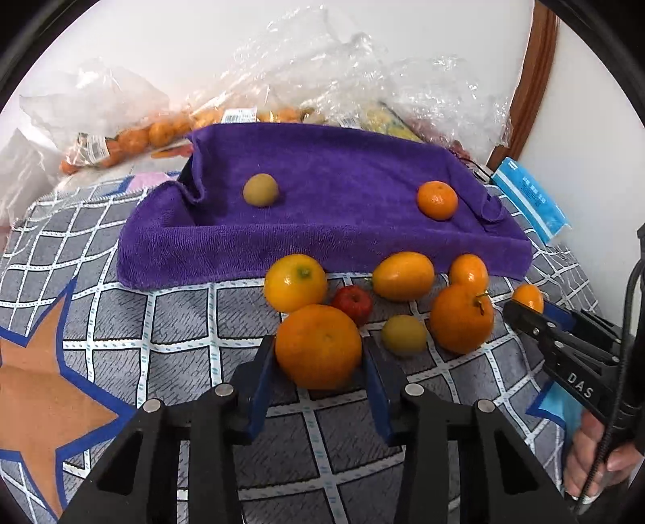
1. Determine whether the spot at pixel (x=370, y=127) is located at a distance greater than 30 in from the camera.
No
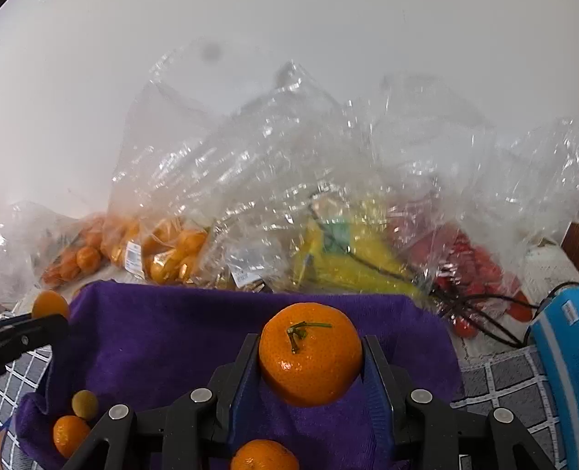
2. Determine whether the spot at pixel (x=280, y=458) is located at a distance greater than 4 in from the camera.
Yes
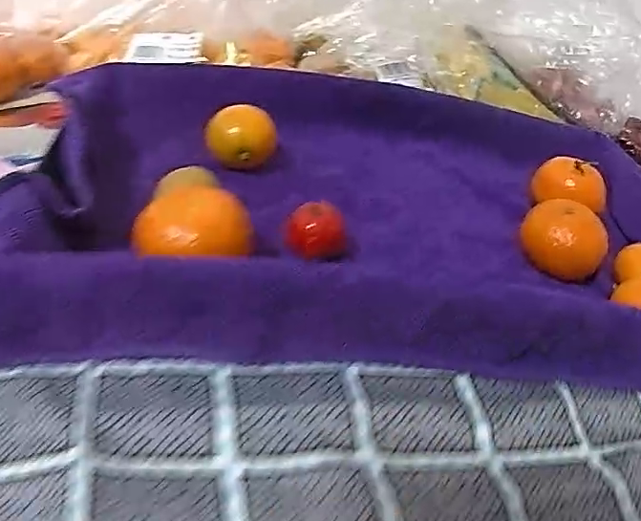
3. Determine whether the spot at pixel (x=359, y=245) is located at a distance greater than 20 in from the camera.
No
